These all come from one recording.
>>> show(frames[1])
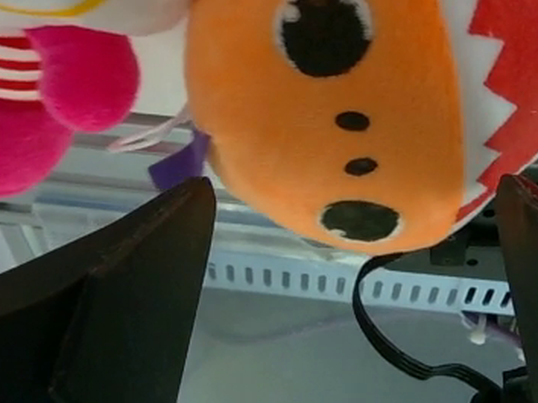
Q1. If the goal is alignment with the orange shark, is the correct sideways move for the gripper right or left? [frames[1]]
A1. right

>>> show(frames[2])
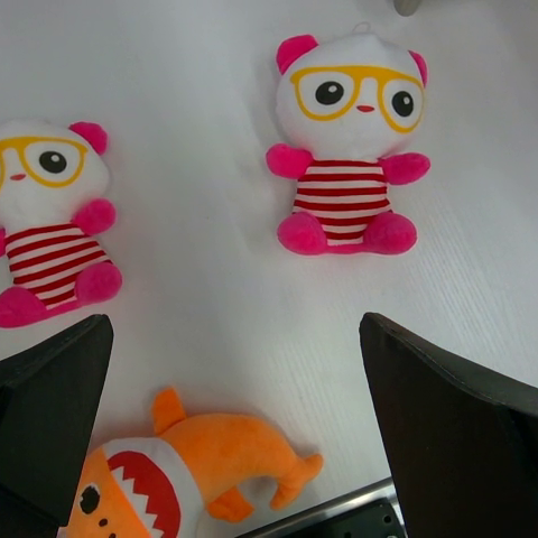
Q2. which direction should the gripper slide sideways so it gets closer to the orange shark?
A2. left

